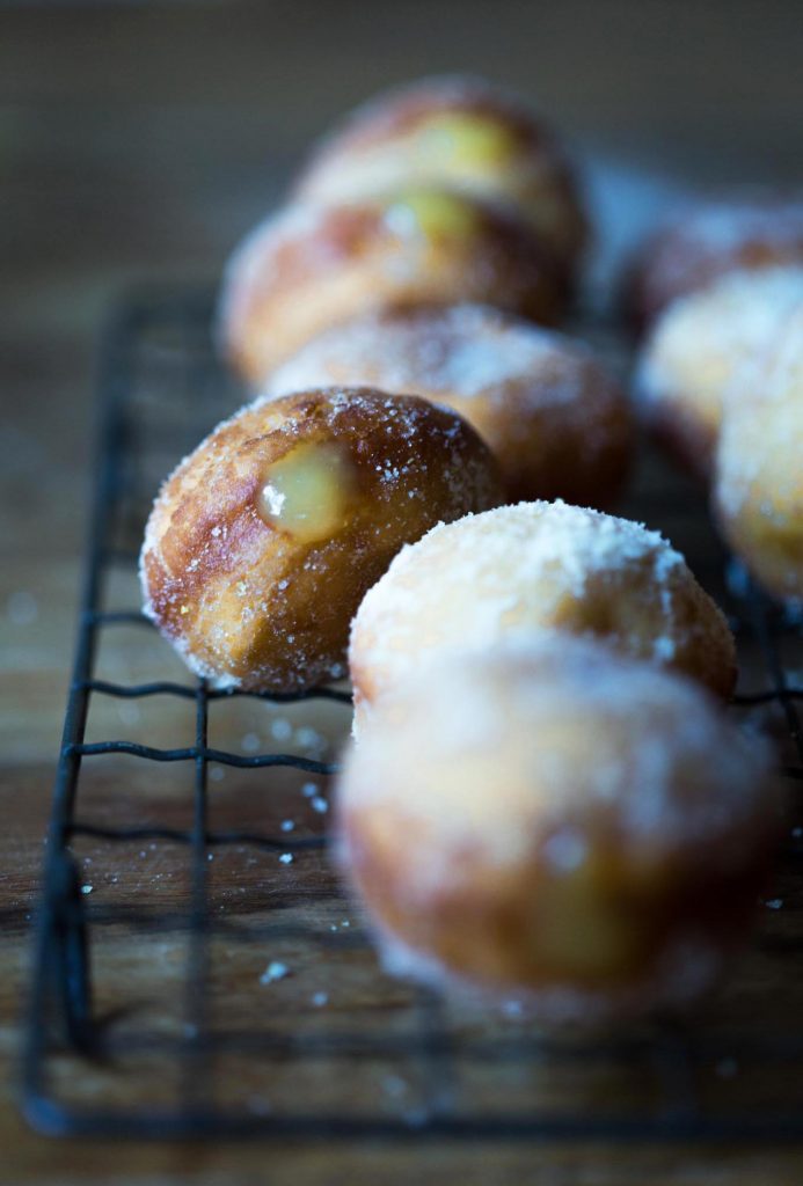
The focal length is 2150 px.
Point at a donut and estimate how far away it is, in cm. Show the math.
Location: (556, 827)
Opposite edges: (340, 788), (766, 866)
Apparent size = √((766 - 340)² + (866 - 788)²) = 433 px
Actual size ≈ 6.4 cm
Distance from the camera = focal length × actual size / apparent size = 2150 × 6.4 / 433 = 31.8 cm
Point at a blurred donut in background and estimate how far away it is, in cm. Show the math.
Location: (377, 269)
Opposite edges: (221, 295), (540, 243)
Apparent size = √((540 - 221)² + (295 - 243)²) = 323 px
Actual size ≈ 7.9 cm
Distance from the camera = focal length × actual size / apparent size = 2150 × 7.9 / 323 = 52.6 cm
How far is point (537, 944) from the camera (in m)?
0.32
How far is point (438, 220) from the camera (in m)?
0.52
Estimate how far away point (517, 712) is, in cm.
32.0
